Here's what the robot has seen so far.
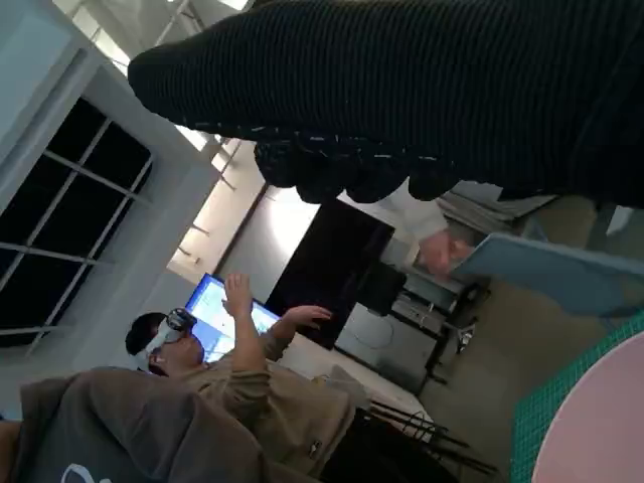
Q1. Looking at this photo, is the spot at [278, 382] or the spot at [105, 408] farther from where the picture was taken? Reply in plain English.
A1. That's the spot at [278, 382].

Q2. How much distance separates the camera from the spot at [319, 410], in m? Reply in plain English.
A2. The camera is 0.969 m from the spot at [319, 410].

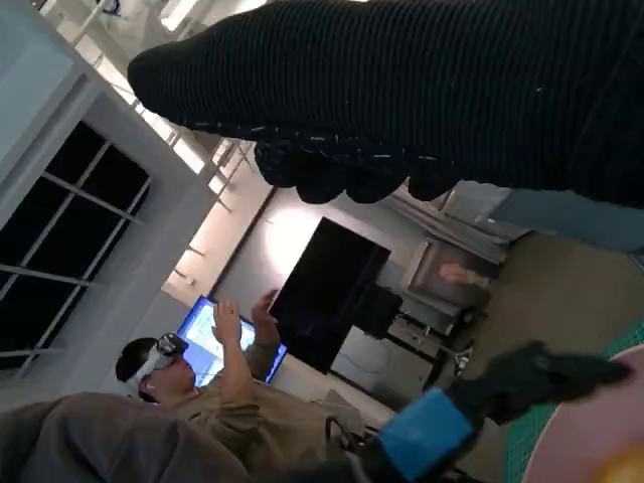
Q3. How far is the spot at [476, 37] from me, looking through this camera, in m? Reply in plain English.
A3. 0.066 m, roughly.

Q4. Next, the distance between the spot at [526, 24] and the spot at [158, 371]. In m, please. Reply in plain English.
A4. Around 1.141 m.

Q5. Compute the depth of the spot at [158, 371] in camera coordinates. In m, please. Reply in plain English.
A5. 1.042 m from the camera.

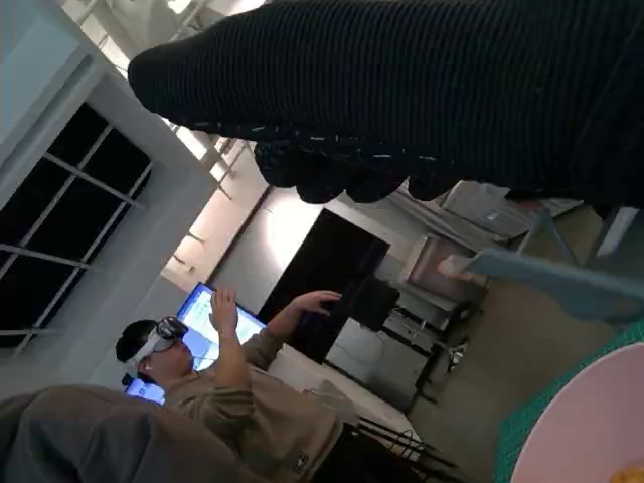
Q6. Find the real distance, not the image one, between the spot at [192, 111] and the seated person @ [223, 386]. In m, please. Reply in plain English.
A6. Straight line: 0.930 m.

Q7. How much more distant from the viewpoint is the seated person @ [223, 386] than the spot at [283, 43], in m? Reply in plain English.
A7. I'd say 0.845 m.

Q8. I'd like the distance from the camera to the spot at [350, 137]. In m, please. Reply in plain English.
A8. Its depth is about 0.078 m.

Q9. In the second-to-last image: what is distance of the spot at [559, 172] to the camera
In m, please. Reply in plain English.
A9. That's 0.068 m.

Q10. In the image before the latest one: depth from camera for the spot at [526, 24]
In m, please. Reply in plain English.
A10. 0.064 m, roughly.

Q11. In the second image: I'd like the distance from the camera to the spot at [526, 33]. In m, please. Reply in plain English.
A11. Depth: 0.064 m.

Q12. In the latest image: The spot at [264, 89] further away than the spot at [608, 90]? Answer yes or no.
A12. Yes

